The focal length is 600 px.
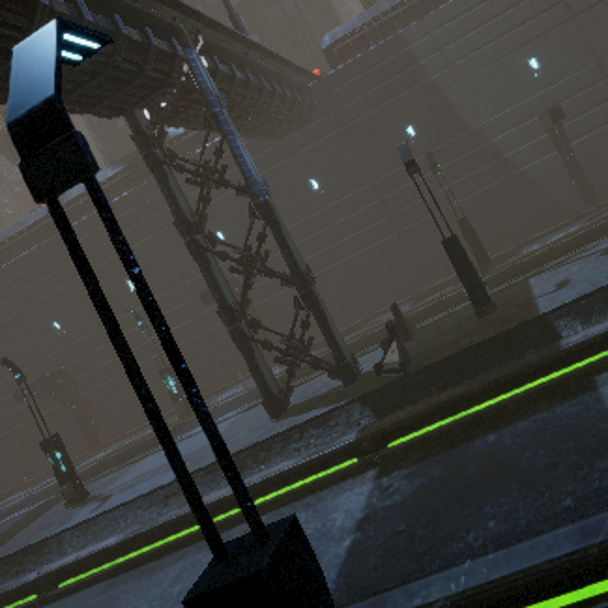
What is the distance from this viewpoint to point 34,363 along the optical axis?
3797 cm

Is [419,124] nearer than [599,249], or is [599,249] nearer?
[599,249]

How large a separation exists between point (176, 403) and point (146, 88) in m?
16.9

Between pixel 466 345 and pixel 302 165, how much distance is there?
57.7 ft

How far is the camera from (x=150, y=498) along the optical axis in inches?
745

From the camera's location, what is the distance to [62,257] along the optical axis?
35895mm

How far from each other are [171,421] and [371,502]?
1998 centimetres

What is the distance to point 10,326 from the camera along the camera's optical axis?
37937 mm

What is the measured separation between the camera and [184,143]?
108 feet

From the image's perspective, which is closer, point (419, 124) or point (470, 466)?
point (470, 466)

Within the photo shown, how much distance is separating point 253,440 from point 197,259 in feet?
18.0

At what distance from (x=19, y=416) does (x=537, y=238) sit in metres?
31.5

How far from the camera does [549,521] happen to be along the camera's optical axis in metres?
8.85

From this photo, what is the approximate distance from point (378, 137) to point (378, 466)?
1913cm

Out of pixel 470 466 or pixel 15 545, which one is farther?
pixel 15 545

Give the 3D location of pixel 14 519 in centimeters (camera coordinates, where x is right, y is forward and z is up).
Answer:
(-1155, 2745, -831)

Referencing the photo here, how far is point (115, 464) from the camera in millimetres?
27258

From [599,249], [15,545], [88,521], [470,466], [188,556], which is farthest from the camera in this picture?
[15,545]

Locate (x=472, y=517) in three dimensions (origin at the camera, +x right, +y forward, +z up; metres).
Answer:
(2.74, 10.10, -3.29)

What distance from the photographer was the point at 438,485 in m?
11.8

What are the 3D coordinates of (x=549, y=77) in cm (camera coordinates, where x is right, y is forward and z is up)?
(1161, 2596, 1067)

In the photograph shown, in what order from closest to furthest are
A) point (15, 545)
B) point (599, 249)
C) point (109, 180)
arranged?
point (599, 249), point (15, 545), point (109, 180)

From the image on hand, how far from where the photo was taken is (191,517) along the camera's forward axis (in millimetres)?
16551
